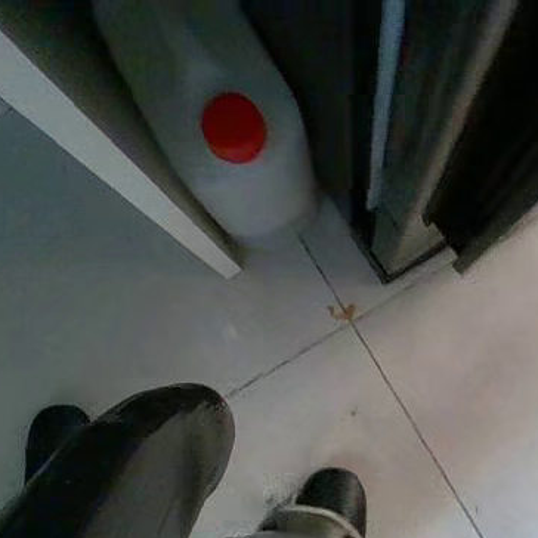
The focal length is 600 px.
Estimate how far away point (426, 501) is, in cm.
61.9
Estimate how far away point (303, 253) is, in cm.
61.5
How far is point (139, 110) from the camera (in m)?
0.407
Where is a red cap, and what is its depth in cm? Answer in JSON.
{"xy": [231, 121], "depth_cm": 39.1}
